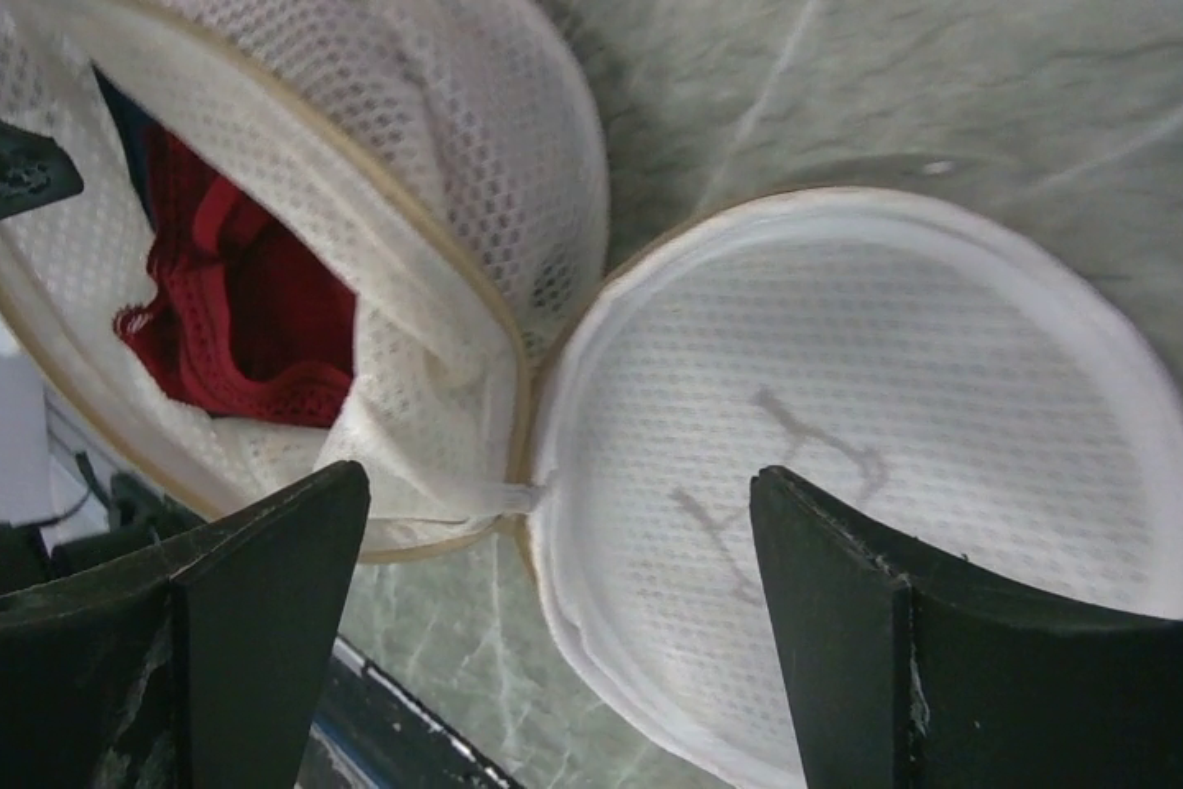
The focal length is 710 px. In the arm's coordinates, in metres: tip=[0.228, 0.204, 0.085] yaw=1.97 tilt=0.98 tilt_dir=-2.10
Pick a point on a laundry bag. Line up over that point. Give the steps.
Laundry bag: pixel (842, 336)
Spot straight below the gripper: (722, 433)
Offset right in the picture ≈ 0.030 m
Offset up in the picture ≈ 0.028 m
Picture right, in the arm's axes = (cos(yaw), sin(yaw)) = (cos(1.97), sin(1.97)) = (-0.389, 0.921)
Picture up, in the arm's axes = (-sin(yaw), cos(yaw)) = (-0.921, -0.389)
Move = offset right * picture right + offset up * picture up = 0.030 * (-0.389, 0.921) + 0.028 * (-0.921, -0.389) = (-0.037, 0.017) m
Goal = tip + move = (0.228, 0.204) + (-0.037, 0.017) = (0.191, 0.221) m
Distance to move = sqrt((-0.037)^2 + 0.017^2) = 0.041 m
Lined up already (within 0.02 m)? 0.041 >= 0.02, so no
